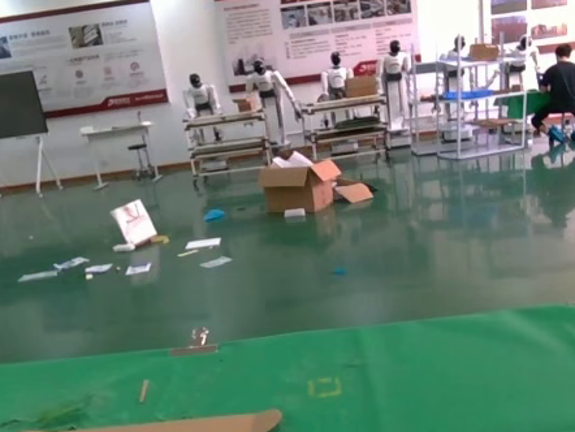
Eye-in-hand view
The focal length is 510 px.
[INFO] camera depth of the surface at (487, 18): 20 ft.
[INFO] the surface at (57, 99) distance from viewpoint: 20 ft.
[INFO] nearer item, the surface at (21, 320) vs the surface at (288, 259): The surface at (21, 320).
[INFO] 3D dist the surface at (21, 320) to the surface at (103, 38): 13 ft.
